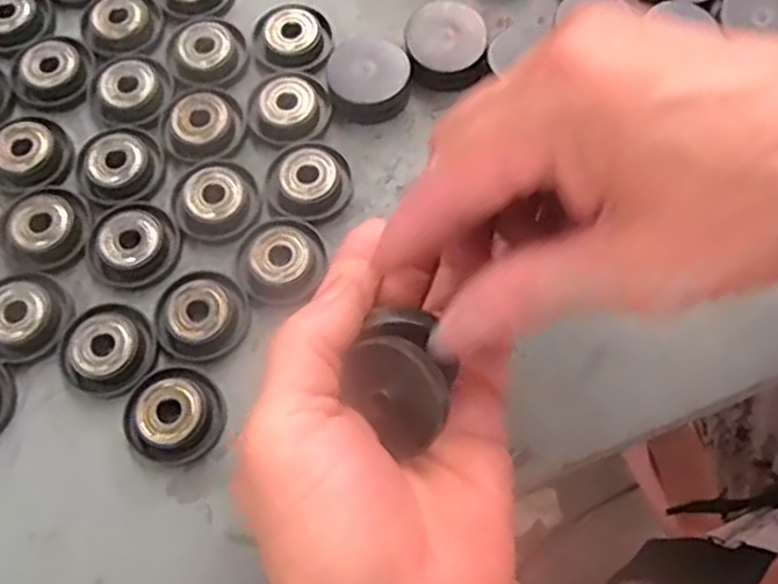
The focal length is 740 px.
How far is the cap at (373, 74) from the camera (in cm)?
29.6
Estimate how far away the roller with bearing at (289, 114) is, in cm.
29.2
